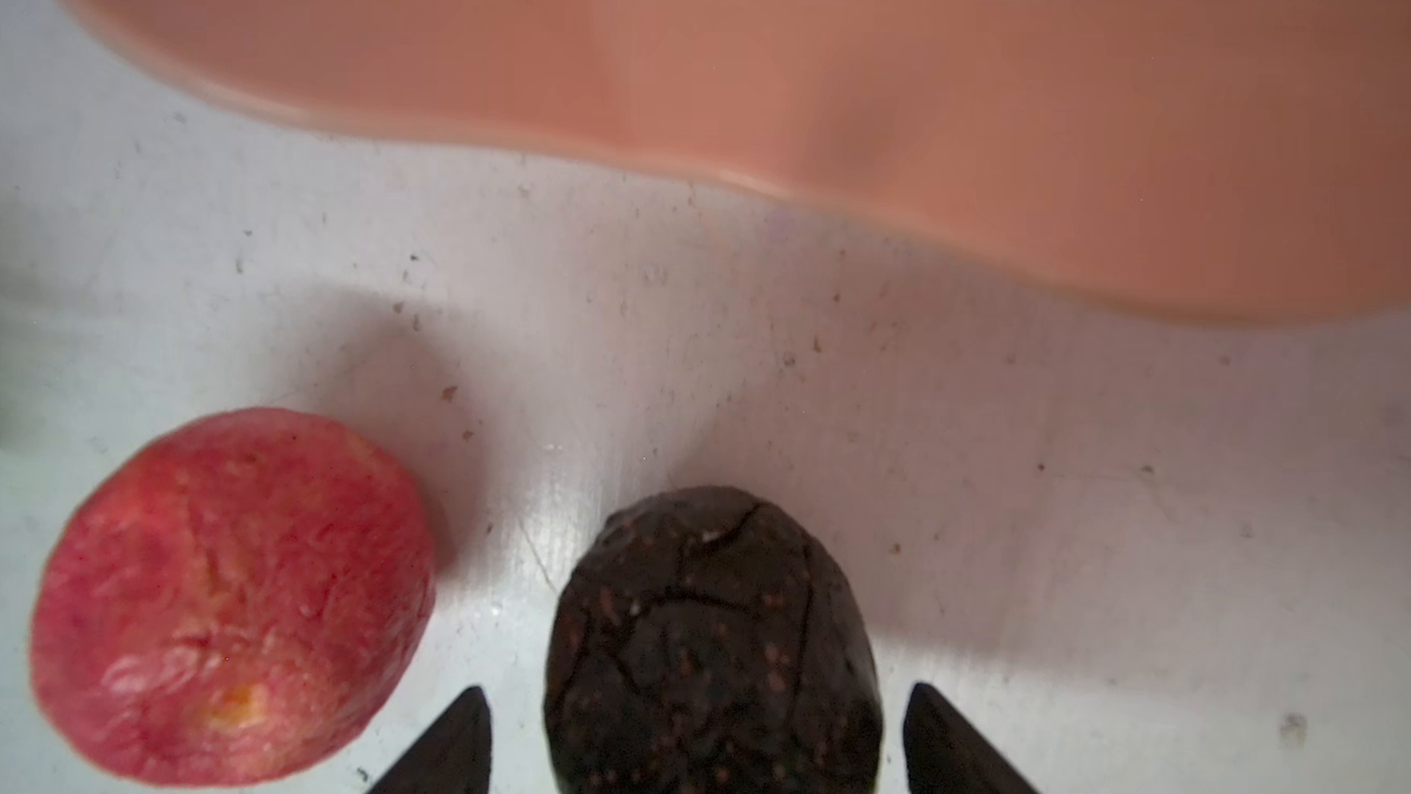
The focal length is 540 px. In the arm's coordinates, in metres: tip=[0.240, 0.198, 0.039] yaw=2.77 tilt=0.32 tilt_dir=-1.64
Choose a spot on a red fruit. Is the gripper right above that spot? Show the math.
Red fruit: at (235, 602)
Spot straight below the gripper: (701, 717)
Offset right in the picture ~ -0.071 m
Offset up in the picture ~ 0.025 m
Picture right, in the arm's axes = (cos(yaw), sin(yaw)) = (cos(2.77), sin(2.77)) = (-0.932, 0.363)
Picture up, in the arm's axes = (-sin(yaw), cos(yaw)) = (-0.363, -0.932)
Move = offset right * picture right + offset up * picture up = -0.071 * (-0.932, 0.363) + 0.025 * (-0.363, -0.932) = (0.057, -0.049) m
Target = tip + move = (0.240, 0.198) + (0.057, -0.049) = (0.297, 0.149) m
Distance to move = sqrt(0.057**2 + (-0.049)**2) = 0.075 m
Lined up (within 0.02 m)? 0.075 >= 0.02, so no
